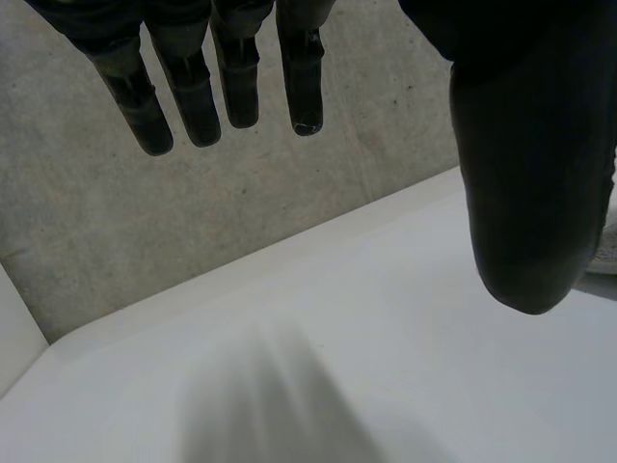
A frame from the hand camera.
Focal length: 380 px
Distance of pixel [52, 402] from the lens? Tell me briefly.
The depth is 14.8 inches.
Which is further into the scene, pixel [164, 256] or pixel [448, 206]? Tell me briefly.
Probably pixel [164, 256].
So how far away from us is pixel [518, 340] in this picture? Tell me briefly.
9.0 inches or so.
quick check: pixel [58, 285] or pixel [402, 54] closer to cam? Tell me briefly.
The closer one is pixel [58, 285].
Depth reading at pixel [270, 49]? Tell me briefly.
Maybe 23.6 inches.
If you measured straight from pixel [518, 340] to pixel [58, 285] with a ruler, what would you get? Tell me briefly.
Approximately 23.7 inches.
